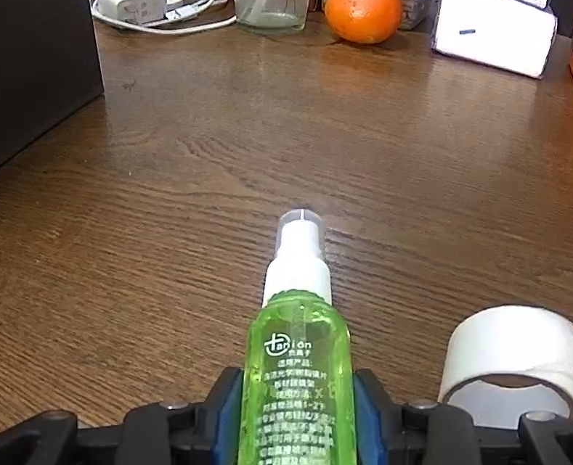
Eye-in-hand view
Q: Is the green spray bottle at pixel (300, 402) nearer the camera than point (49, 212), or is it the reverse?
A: The green spray bottle at pixel (300, 402).
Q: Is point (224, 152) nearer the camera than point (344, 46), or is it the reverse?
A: Point (224, 152).
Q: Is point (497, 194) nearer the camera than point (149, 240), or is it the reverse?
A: Point (149, 240).
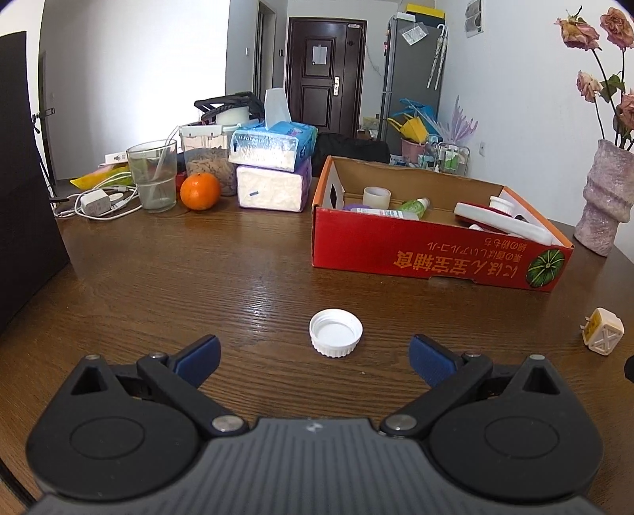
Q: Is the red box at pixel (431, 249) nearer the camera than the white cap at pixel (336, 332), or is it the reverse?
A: The white cap.
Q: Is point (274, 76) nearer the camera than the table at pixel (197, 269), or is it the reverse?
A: The table at pixel (197, 269).
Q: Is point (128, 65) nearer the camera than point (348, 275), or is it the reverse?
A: Point (348, 275).
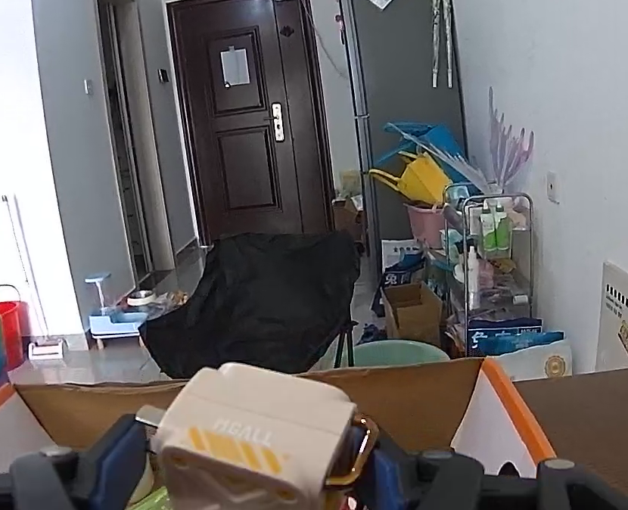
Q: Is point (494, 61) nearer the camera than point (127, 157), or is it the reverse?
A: Point (494, 61).
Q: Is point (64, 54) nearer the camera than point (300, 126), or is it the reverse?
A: Point (64, 54).
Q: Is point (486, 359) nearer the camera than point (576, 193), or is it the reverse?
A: Point (486, 359).
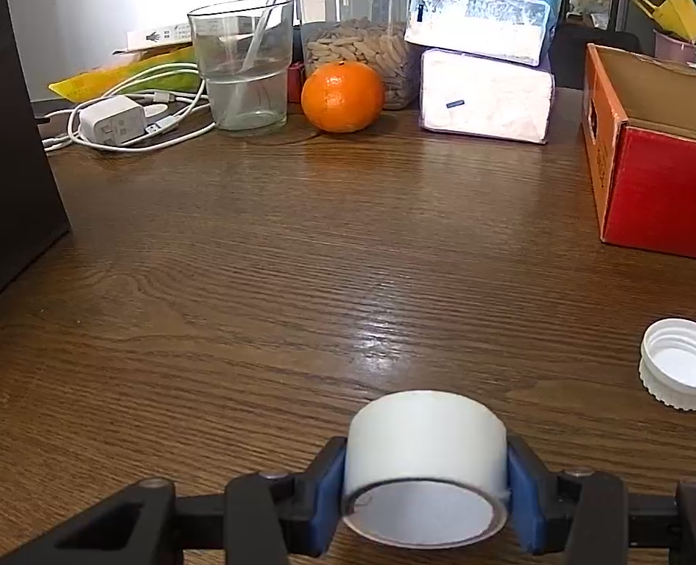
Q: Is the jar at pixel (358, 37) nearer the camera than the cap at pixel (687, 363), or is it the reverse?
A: The cap.
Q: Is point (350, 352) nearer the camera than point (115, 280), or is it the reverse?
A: Point (350, 352).
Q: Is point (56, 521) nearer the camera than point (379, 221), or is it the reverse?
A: Point (56, 521).
